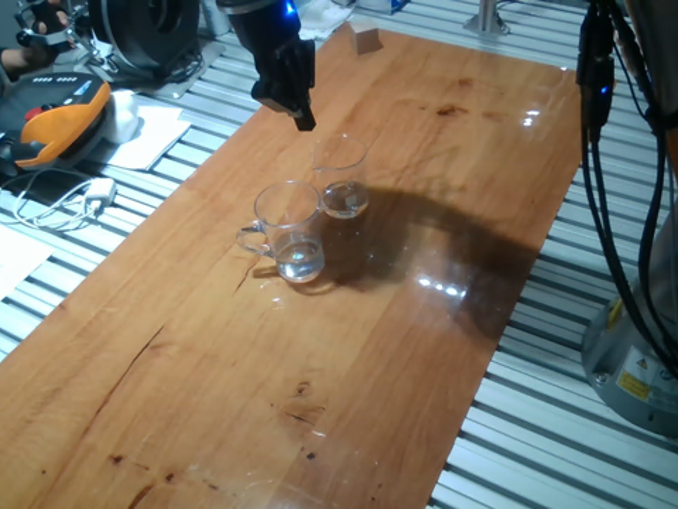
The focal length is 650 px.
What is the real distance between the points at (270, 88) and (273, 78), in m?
0.020
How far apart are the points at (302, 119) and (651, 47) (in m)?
0.446
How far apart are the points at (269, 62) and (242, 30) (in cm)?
4.5
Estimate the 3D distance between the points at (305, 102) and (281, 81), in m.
0.056
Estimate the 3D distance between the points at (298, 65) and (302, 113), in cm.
6.0
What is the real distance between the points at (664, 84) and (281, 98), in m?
0.434
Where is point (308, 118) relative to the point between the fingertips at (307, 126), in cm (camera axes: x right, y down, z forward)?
0.4, -0.7, -1.8
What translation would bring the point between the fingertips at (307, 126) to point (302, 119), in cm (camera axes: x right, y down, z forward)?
-0.3, -0.5, -2.2
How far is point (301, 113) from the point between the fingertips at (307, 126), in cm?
2.9
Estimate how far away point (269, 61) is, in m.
0.742
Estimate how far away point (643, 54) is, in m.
0.520
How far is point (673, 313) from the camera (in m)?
0.665
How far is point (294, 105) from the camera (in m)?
0.801
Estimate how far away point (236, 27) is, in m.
0.727
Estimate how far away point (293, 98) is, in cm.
79.2
